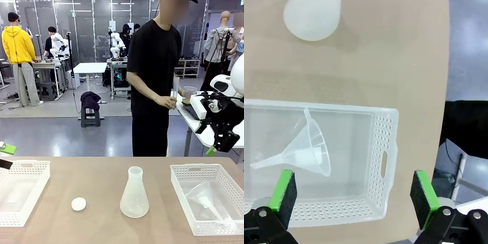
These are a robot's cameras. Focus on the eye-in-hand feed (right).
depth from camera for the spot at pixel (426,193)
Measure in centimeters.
That's 11.0 cm.
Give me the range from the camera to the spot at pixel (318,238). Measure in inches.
Roughly 16.2 in.
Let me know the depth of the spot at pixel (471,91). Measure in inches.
Around 70.5 in.
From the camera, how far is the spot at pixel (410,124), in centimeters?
Estimated at 46.3 cm.
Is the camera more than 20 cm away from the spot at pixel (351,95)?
yes
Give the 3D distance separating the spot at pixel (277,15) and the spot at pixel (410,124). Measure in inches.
They're about 14.1 in apart.
